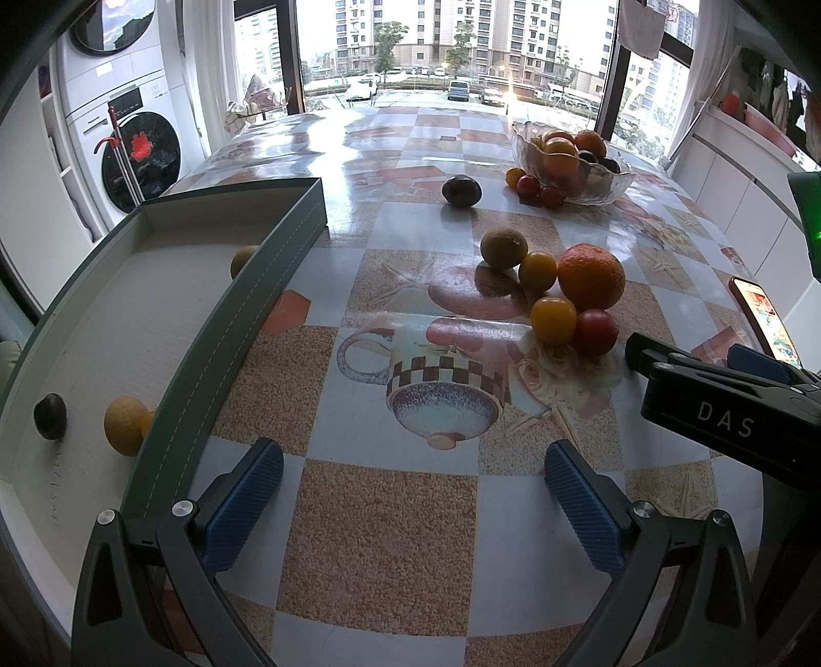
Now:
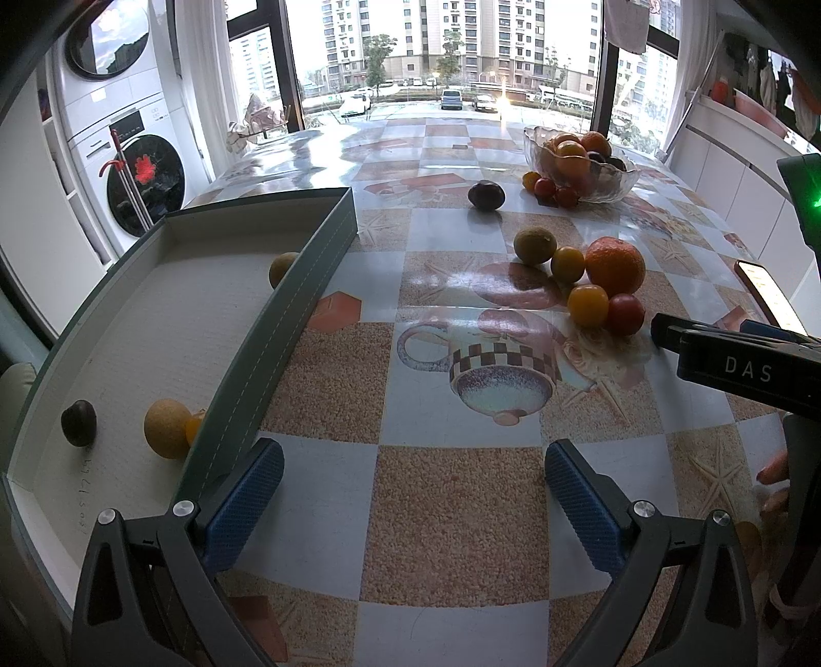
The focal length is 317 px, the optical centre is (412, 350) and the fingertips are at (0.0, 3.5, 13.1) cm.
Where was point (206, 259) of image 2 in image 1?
[177, 249]
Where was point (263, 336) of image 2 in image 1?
[215, 334]
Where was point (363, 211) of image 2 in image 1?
[333, 203]
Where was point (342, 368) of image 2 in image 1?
[281, 373]
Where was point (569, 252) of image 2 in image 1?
[540, 258]
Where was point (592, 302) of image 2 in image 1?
[557, 317]
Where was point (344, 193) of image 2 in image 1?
[313, 184]
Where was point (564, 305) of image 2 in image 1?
[527, 318]
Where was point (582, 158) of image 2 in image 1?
[570, 157]
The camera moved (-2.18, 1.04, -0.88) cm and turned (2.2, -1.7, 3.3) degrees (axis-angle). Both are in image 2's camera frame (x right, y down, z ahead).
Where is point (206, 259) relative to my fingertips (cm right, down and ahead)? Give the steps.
Same point in image 1: (177, 249)
Lens distortion: too large to triangulate
Depth ≈ 21.1 cm
Right of the camera ≈ -16.9 cm
Down from the camera ≈ -7.4 cm
Offset = (right, down, depth) − fingertips = (-16.9, -7.4, 21.1) − (0.0, 3.5, 13.1) = (-16.9, -10.9, 8.0) cm
Between the fingers? no
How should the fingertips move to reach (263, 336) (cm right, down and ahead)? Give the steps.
Same point in image 1: (215, 334)
Lens distortion: too large to triangulate
Depth ≈ 11.9 cm
Right of the camera ≈ -6.1 cm
Down from the camera ≈ -0.6 cm
Offset = (right, down, depth) − fingertips = (-6.1, -0.6, 11.9) − (0.0, 3.5, 13.1) = (-6.1, -4.1, -1.2) cm
Between the fingers? no
